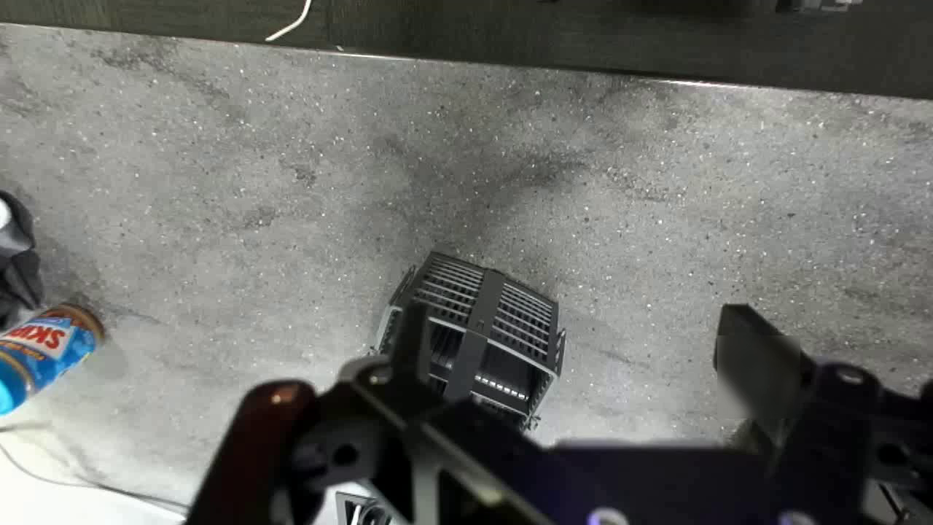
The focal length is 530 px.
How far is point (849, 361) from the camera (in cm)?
51.4
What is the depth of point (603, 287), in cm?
52.4
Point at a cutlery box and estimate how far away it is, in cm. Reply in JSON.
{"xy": [513, 310], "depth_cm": 49.2}
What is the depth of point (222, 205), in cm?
56.1
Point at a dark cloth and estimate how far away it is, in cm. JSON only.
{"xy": [18, 273], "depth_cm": 66.3}
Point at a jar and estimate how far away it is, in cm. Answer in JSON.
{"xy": [52, 354], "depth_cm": 62.4}
